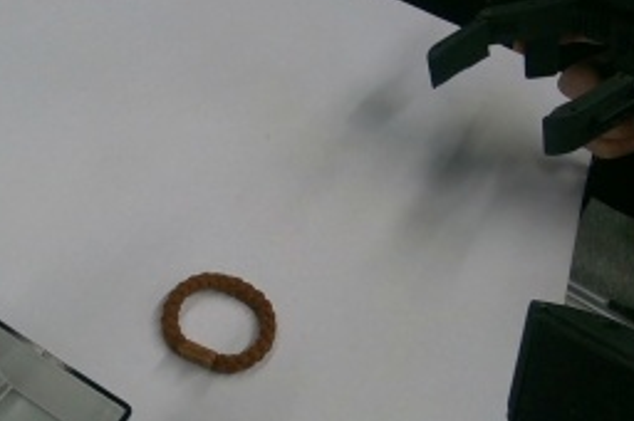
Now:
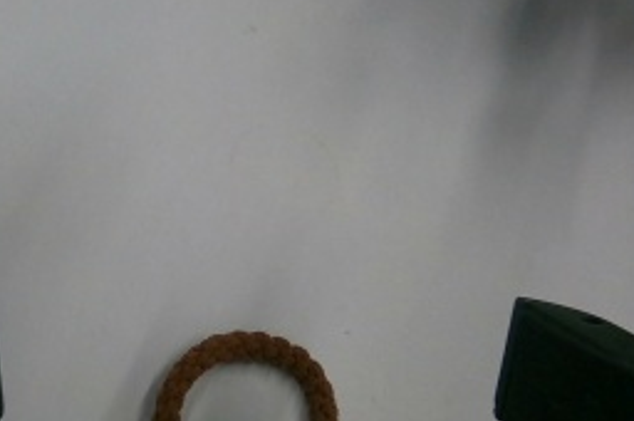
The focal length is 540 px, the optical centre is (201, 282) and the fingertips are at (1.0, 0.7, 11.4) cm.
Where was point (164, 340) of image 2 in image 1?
[177, 275]
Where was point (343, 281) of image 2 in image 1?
[293, 266]
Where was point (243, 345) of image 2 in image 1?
[222, 280]
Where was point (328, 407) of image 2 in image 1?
[270, 322]
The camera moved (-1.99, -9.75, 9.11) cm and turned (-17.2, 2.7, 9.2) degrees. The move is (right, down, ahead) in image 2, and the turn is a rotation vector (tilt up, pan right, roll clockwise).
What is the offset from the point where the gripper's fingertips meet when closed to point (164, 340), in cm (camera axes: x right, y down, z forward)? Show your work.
Same point in image 1: (177, 275)
Lens distortion: small
Without the rotation = (177, 275) rotated by (17.2, -2.7, -9.2) degrees = (135, 114)
Shift in y = 114 - 340 = -226 px
Pixels from centre = 114 - 282 = -168 px
Depth = (focal length · move down - pixels from centre · move ahead) / shift = (540 · (-9.75) - (-168) · 9.11) / (-226) = (-5265 - (-1530.48)) / (-226) = -3734.52 / (-226) = 16.5 cm
Right of the camera = (x - centre x) · depth / focal length = (164 - 201) · 16.5 / 540 = -1.1 cm
Down from the camera = (y - centre y) · depth / focal length = (340 - 282) · 16.5 / 540 = 1.8 cm
From the fingertips = (right, down, depth) - fingertips = (-1.1, 1.8, 16.5) - (1.0, 0.7, 11.4) = (-2.1, 1.1, 5.1) cm
Between the fingers? no
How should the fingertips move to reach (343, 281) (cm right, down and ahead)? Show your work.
Same point in image 1: (293, 266)
Lens distortion: small
Without the rotation = (293, 266) rotated by (17.2, -2.7, -9.2) degrees = (254, 85)
Shift in y = 85 - 281 = -196 px
Pixels from centre = 85 - 282 = -197 px
Depth = (focal length · move down - pixels from centre · move ahead) / shift = (540 · (-9.75) - (-197) · 9.11) / (-196) = (-5265 - (-1794.67)) / (-196) = -3470.33 / (-196) = 17.7 cm
Right of the camera = (x - centre x) · depth / focal length = (343 - 201) · 17.7 / 540 = 4.7 cm
Down from the camera = (y - centre y) · depth / focal length = (281 - 282) · 17.7 / 540 = 0.0 cm
From the fingertips = (right, down, depth) - fingertips = (4.7, 0.0, 17.7) - (1.0, 0.7, 11.4) = (3.7, -0.7, 6.3) cm
Between the fingers? no
